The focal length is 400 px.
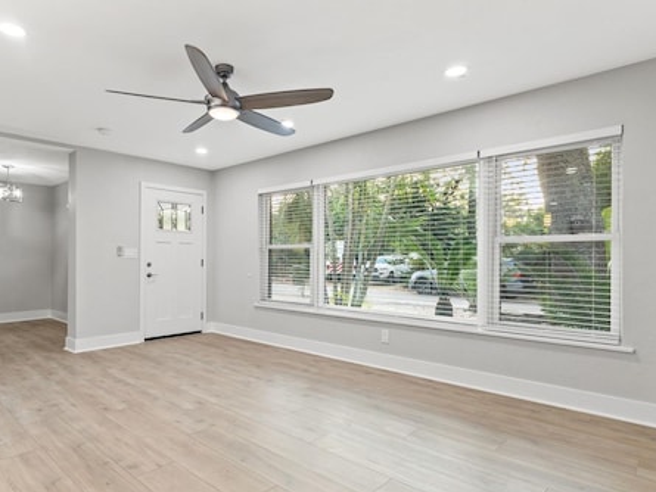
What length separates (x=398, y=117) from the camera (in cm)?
415

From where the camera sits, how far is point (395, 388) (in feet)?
12.0

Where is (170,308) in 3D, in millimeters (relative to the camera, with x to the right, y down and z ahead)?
(-2341, 927, 5568)

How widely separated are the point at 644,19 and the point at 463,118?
1397 mm

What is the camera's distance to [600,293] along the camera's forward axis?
3367 millimetres

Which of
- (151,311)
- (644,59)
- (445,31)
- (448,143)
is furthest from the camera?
(151,311)

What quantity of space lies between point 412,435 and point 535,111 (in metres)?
2.78

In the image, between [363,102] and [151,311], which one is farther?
[151,311]

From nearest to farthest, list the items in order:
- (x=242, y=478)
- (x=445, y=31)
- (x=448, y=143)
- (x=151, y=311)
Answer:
1. (x=242, y=478)
2. (x=445, y=31)
3. (x=448, y=143)
4. (x=151, y=311)

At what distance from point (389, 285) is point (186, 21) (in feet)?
10.2

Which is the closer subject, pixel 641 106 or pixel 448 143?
pixel 641 106

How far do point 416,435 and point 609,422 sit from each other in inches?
57.8

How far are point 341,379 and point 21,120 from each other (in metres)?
4.15

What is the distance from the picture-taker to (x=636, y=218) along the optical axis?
3.22m

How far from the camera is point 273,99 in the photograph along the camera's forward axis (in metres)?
2.79

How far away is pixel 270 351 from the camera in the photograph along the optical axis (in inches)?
194

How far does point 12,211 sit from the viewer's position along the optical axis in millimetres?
6563

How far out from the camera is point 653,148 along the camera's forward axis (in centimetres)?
320

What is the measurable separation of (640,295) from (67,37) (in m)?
4.30

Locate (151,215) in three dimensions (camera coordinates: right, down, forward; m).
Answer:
(-2.52, -0.42, 5.38)

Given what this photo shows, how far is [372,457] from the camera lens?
2368 mm

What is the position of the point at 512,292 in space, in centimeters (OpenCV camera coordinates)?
(155, 42, 371)
